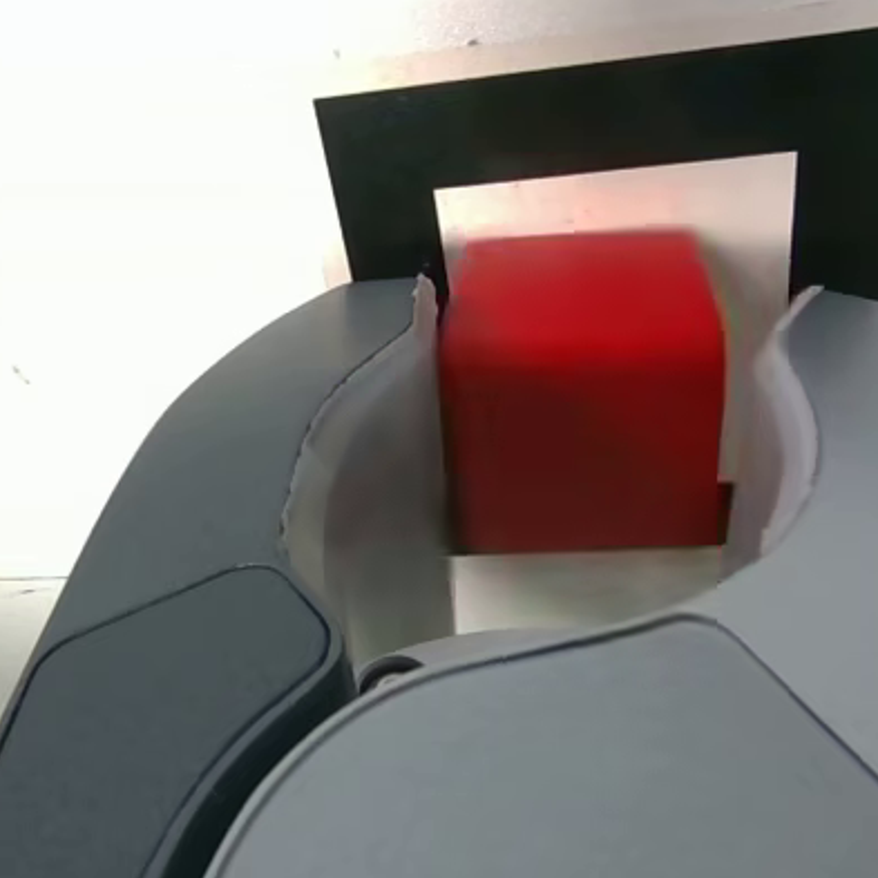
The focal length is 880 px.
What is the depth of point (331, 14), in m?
0.14
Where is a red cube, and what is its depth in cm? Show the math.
Position in the image: (581, 342)
Opposite edges: (443, 399), (724, 385)
Size in the image = sqrt((724 - 443)^2 + (399 - 385)^2) = 281 px
Real size ≈ 3.8 cm
Depth = focal length * real size / size in the image = 880 * 3.8 / 281 = 11.9 cm
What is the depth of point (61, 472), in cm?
20.1
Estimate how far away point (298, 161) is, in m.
0.15
